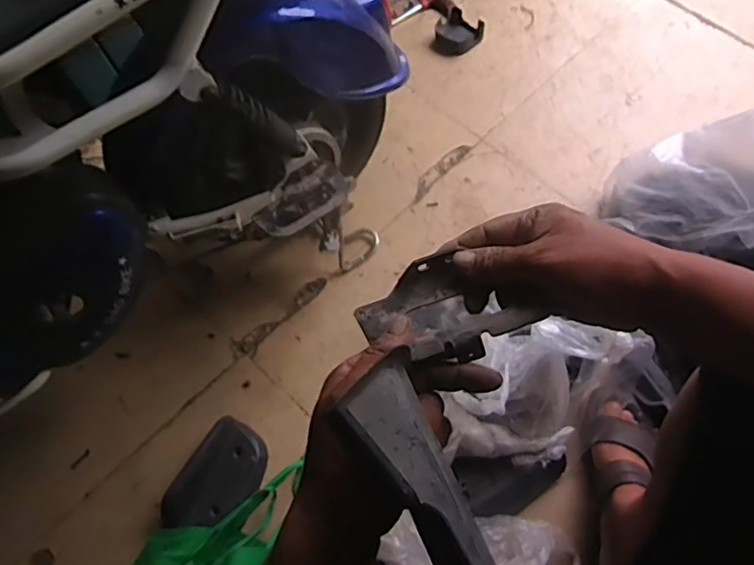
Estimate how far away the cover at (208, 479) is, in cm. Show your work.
Endpoints: (242, 421), (163, 528)
Actual span ~ 19.0 cm
Span in the image = sqrt((242 - 163)**2 + (528 - 421)**2) = 133 px
Focal length ~ 570 px
Depth = focal length * actual span / span in the image = 570 * 19.0 / 133 = 81.4 cm
